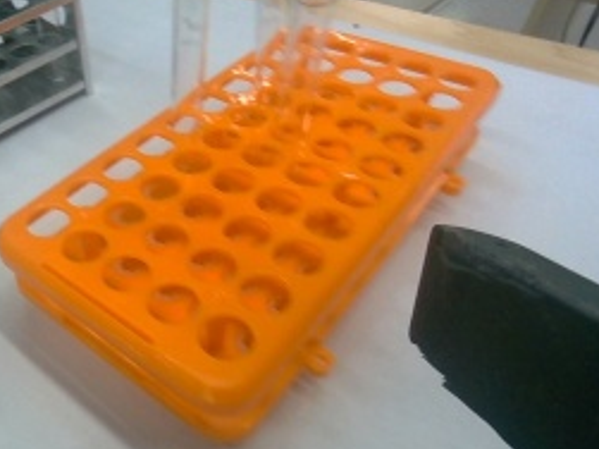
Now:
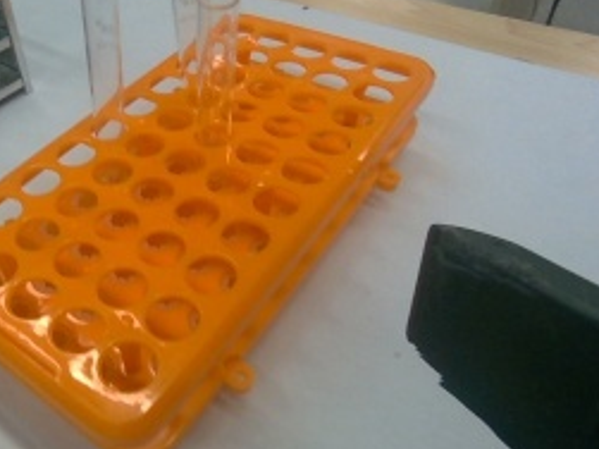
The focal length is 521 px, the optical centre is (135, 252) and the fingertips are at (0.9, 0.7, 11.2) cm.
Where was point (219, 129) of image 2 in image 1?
[295, 127]
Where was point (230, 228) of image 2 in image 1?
[312, 216]
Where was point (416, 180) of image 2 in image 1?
[478, 187]
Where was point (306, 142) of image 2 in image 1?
[380, 141]
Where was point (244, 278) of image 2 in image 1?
[329, 263]
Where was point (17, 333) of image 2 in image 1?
[111, 304]
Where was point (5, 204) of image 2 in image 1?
[89, 187]
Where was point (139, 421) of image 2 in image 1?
[237, 389]
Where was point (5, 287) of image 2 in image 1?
[97, 262]
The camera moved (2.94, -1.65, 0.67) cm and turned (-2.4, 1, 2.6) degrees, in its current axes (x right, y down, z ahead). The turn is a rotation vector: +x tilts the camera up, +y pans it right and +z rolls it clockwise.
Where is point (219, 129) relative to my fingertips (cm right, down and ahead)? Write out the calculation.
Match in image 1: (295, 127)
Lens distortion: small
Without the rotation = (295, 127) rotated by (2.4, -1, -2.6) degrees = (280, 97)
Disparity in x = 280 - 219 = 61 px
Pixels from centre = 280 - 135 = 145 px
Depth = (focal length · move right - pixels from centre · move ahead) / disparity = (521 · 2.94 - 145 · 0.67) / 61 = (1531.74 - 97.15) / 61 = 1434.59 / 61 = 23.5 cm
Right of the camera = (x - centre x) · depth / focal length = (219 - 135) · 23.5 / 521 = 3.8 cm
Down from the camera = (y - centre y) · depth / focal length = (129 - 252) · 23.5 / 521 = -5.5 cm
Offset = (right, down, depth) - fingertips = (3.8, -5.5, 23.5) - (0.9, 0.7, 11.2) = (2.9, -6.2, 12.3) cm
Would closing now pinch that exact spot? no
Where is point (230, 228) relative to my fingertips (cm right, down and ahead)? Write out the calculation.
Match in image 1: (312, 216)
Lens distortion: small
Without the rotation = (312, 216) rotated by (2.4, -1, -2.6) degrees = (300, 186)
Disparity in x = 300 - 230 = 70 px
Pixels from centre = 300 - 135 = 165 px
Depth = (focal length · move right - pixels from centre · move ahead) / disparity = (521 · 2.94 - 165 · 0.67) / 70 = (1531.74 - 110.55) / 70 = 1421.19 / 70 = 20.3 cm
Right of the camera = (x - centre x) · depth / focal length = (230 - 135) · 20.3 / 521 = 3.7 cm
Down from the camera = (y - centre y) · depth / focal length = (228 - 252) · 20.3 / 521 = -0.9 cm
Offset = (right, down, depth) - fingertips = (3.7, -0.9, 20.3) - (0.9, 0.7, 11.2) = (2.8, -1.6, 9.1) cm
Would closing now pinch that exact spot? no
